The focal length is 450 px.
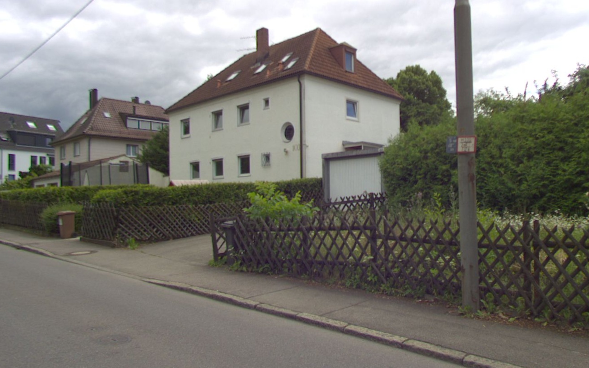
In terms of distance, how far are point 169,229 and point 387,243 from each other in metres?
9.51

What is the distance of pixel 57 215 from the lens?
53.0 ft

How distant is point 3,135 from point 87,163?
4238cm

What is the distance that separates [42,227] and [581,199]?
58.3 ft

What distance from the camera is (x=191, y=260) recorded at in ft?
34.6

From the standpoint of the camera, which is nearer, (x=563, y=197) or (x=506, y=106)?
(x=563, y=197)

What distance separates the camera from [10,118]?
245 ft

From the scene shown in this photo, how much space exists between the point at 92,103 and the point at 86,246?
37591mm

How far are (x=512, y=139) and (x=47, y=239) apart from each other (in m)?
15.3

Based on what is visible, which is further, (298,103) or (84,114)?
(84,114)

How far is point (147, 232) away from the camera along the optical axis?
1362 centimetres

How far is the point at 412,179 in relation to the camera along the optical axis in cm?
1066

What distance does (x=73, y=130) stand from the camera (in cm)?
4683

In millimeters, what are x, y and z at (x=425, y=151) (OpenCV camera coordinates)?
(3139, -753, 10472)

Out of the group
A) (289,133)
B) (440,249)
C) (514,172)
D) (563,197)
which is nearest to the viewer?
(440,249)

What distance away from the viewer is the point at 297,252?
8453 mm

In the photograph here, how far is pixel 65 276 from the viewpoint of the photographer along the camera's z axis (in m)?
9.30

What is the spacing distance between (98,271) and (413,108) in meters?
40.9

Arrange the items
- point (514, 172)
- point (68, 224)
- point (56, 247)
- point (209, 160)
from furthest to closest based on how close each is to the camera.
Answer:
point (209, 160)
point (68, 224)
point (56, 247)
point (514, 172)

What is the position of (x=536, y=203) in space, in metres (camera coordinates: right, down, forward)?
(4.74, 0.37, 8.41)

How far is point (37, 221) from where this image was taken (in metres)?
18.4

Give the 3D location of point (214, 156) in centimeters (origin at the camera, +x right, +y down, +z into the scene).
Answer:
(-471, -163, 2772)

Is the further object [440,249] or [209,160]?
[209,160]
